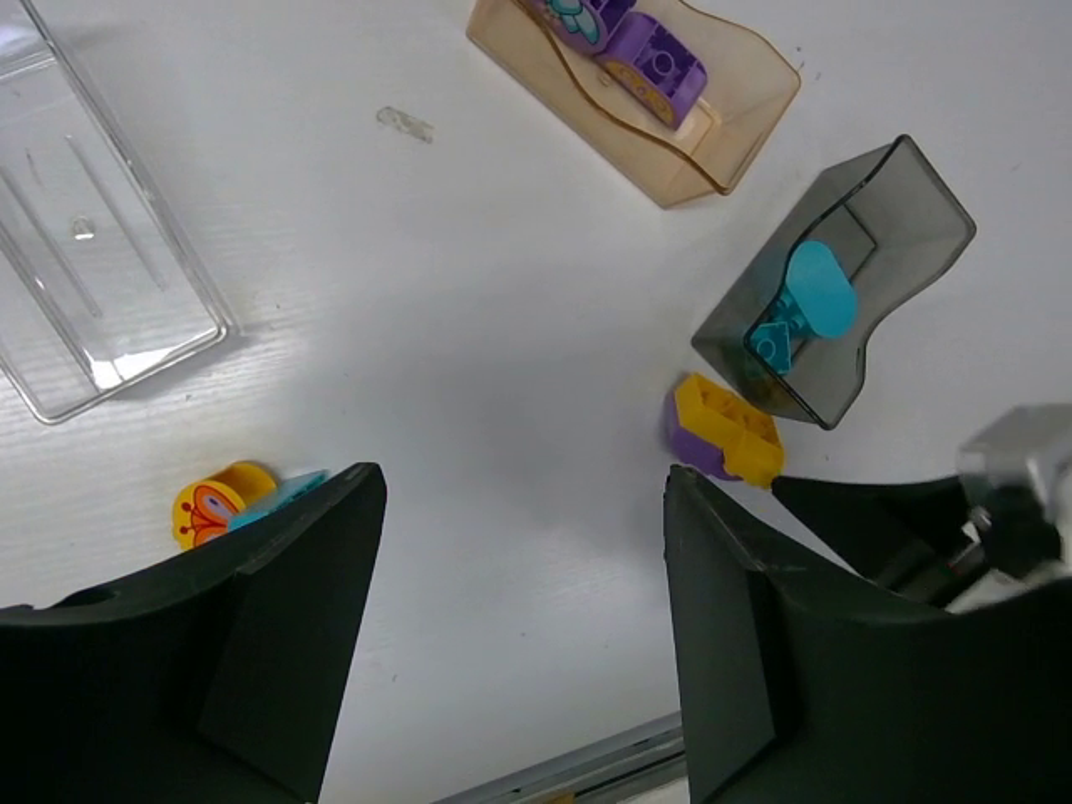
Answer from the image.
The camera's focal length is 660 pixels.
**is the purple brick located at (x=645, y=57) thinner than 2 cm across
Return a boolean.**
false

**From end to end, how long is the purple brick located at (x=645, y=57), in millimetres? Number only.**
59

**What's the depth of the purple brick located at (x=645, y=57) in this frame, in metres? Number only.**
0.362

